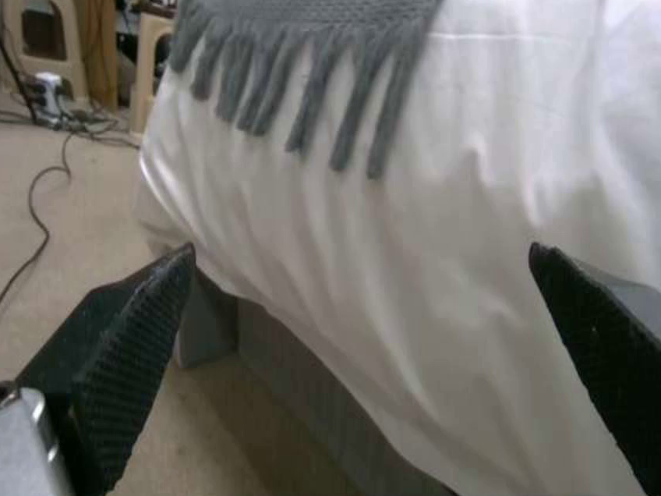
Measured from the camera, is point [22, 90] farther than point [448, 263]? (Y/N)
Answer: Y
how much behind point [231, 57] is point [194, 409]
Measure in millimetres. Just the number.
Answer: 182
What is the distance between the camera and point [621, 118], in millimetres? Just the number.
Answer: 211
